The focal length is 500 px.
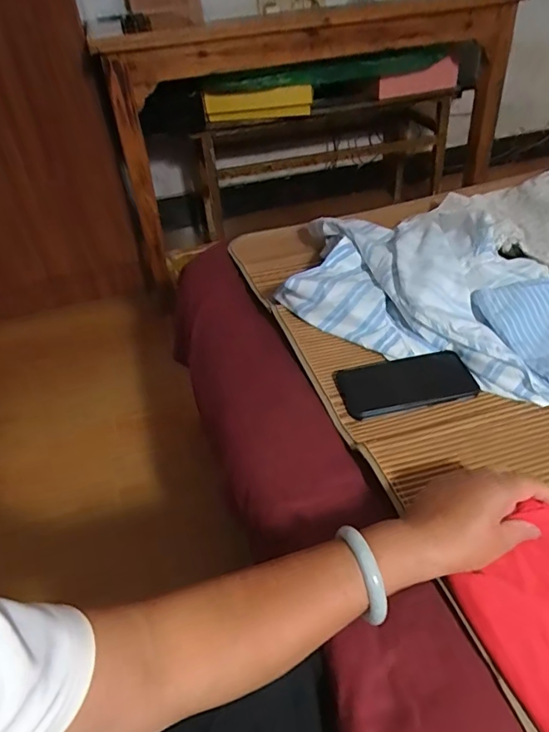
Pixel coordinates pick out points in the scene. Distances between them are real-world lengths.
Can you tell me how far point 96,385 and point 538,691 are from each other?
1.257m

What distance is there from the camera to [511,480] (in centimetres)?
42.8

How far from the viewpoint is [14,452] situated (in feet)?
4.377

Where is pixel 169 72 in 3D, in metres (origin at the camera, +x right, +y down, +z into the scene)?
(-0.276, -0.769, 1.310)

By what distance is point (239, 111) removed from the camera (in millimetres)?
1592

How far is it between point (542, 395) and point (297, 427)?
0.291 metres

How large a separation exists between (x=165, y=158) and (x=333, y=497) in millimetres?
2013

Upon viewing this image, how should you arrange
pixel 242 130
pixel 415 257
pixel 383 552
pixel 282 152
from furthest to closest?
pixel 282 152 → pixel 242 130 → pixel 415 257 → pixel 383 552

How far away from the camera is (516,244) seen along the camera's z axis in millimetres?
803

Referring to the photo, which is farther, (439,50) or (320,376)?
(439,50)

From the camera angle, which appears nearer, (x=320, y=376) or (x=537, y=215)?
(x=320, y=376)

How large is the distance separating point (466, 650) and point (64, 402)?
1.238 meters

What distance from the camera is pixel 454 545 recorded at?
0.393 metres

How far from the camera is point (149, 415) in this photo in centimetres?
134.0

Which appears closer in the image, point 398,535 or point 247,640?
point 247,640

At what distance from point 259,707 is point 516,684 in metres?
0.198

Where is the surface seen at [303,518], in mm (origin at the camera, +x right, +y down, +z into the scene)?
(29, 156, 510)

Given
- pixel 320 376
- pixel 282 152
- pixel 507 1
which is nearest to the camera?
pixel 320 376

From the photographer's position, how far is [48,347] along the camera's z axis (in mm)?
1536

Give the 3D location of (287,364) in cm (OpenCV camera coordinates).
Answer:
(1.8, -0.2, 69.9)

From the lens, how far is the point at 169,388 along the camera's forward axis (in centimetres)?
134.3

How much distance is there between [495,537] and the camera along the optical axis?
40.0 cm

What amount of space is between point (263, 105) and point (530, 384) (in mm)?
1334
